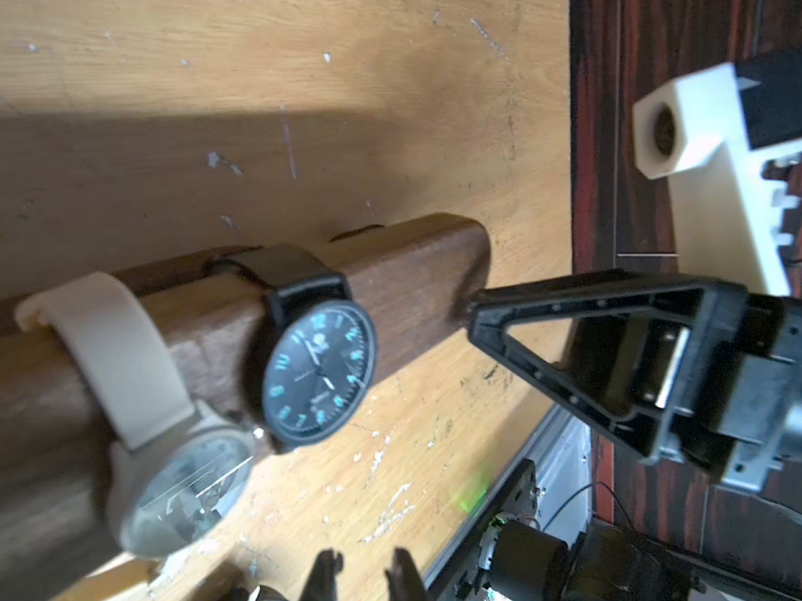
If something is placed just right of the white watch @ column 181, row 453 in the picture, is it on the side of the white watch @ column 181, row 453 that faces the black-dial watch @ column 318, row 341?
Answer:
yes
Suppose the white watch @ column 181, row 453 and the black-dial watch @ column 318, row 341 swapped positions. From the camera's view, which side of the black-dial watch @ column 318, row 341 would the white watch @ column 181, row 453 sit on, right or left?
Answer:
right
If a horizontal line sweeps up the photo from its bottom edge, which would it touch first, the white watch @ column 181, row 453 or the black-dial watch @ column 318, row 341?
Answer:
the white watch
